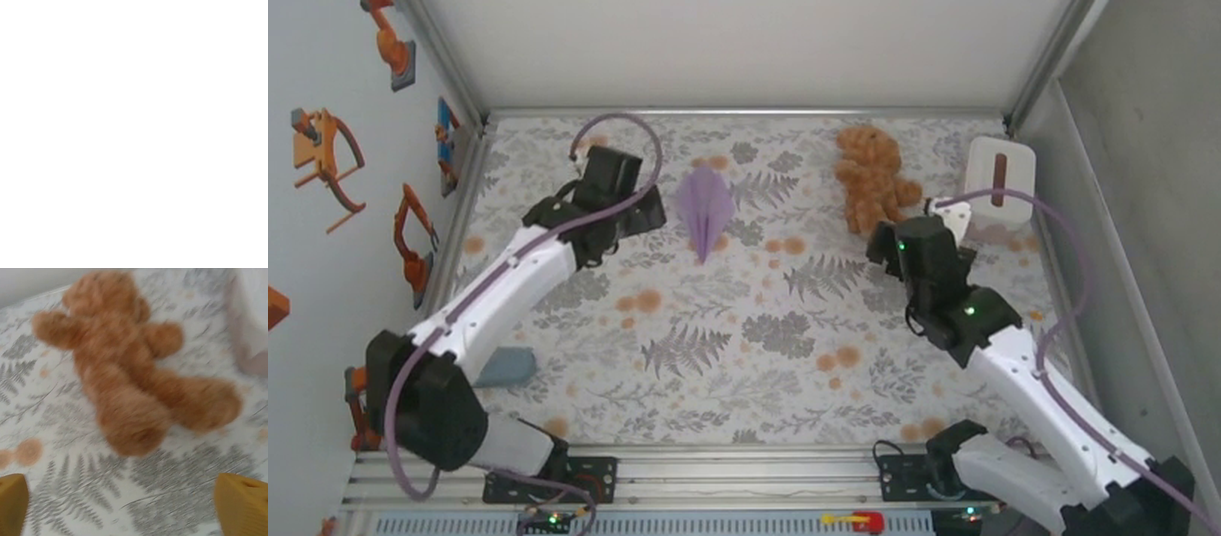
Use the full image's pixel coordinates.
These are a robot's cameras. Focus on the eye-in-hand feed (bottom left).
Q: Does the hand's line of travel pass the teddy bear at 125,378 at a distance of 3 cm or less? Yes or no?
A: yes
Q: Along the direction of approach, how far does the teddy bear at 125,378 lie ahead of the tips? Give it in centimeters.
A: That'd be 15.4 cm.
